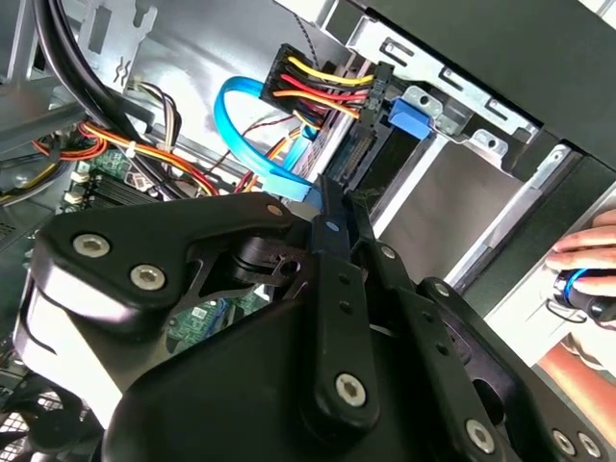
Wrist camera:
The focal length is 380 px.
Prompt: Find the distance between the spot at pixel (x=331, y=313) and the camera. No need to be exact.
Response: It's 0.08 meters away.

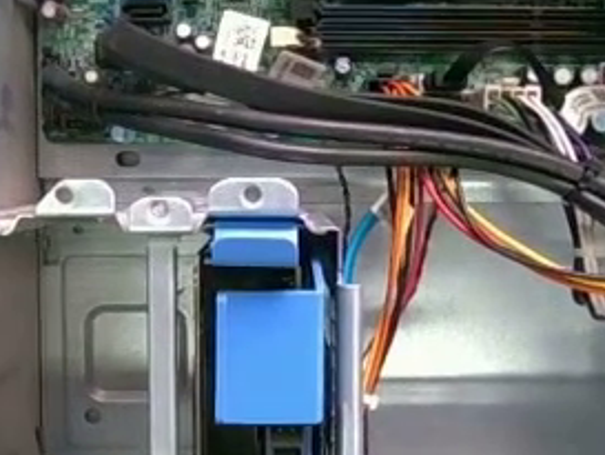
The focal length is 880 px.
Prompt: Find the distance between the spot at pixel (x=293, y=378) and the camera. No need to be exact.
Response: It's 0.17 meters away.

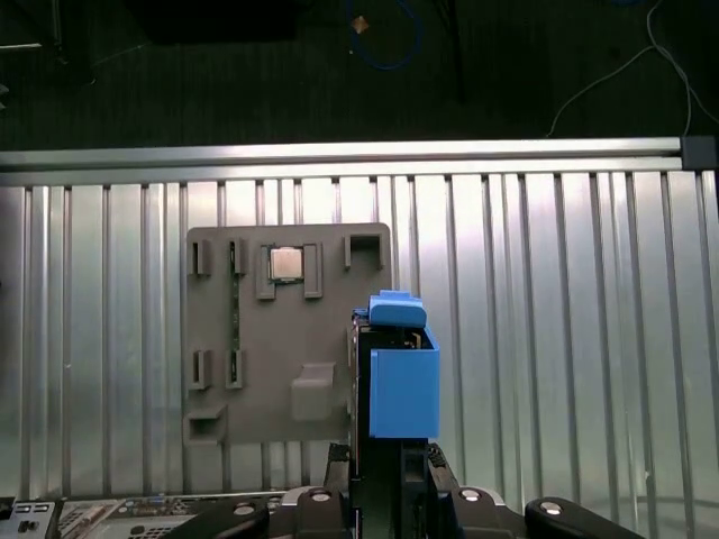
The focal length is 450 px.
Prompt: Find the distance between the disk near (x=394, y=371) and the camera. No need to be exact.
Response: It's 0.12 meters away.

